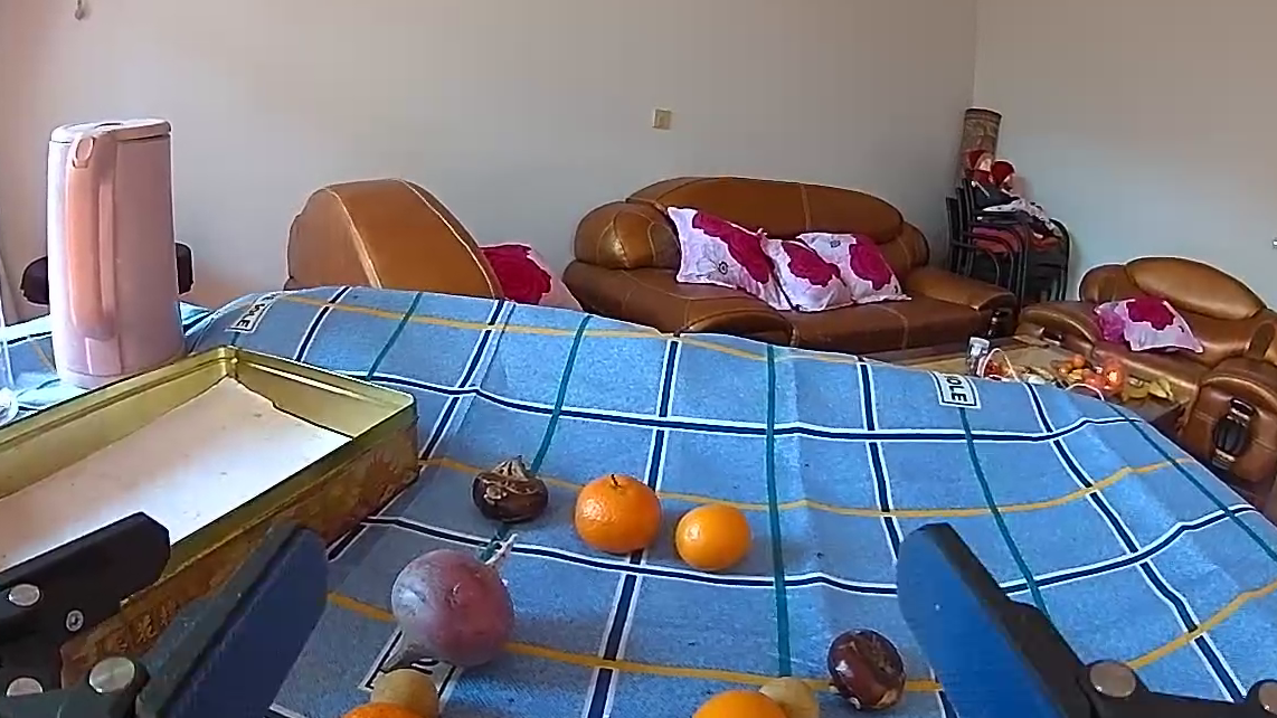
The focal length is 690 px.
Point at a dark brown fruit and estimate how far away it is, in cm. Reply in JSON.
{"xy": [508, 490], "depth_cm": 37.7}
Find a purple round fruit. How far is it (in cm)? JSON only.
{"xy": [452, 605], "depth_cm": 24.7}
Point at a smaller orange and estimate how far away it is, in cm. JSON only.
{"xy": [713, 537], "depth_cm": 34.3}
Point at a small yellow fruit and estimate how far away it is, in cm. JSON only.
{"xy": [792, 706], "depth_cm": 22.6}
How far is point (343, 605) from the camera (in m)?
0.287
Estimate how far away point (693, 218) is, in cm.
271.2
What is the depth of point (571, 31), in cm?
272.9
